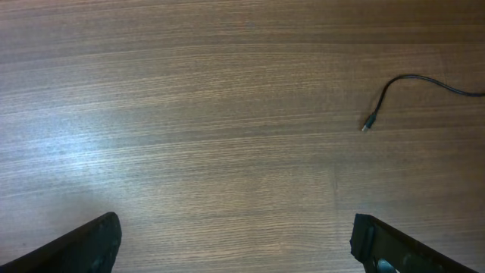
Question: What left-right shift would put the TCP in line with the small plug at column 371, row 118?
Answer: It comes to 17 centimeters to the right.

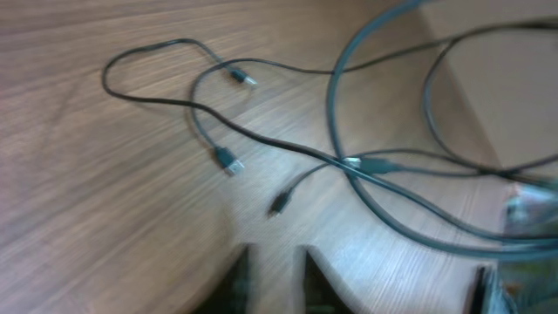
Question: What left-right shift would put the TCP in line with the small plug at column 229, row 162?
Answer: It comes to 5 centimeters to the left.

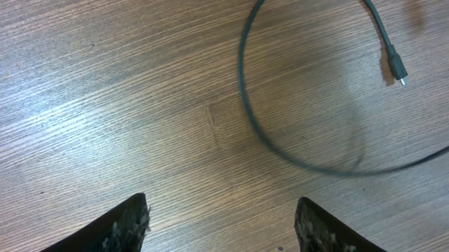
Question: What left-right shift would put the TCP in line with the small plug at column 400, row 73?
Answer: It comes to 17 centimeters to the right.

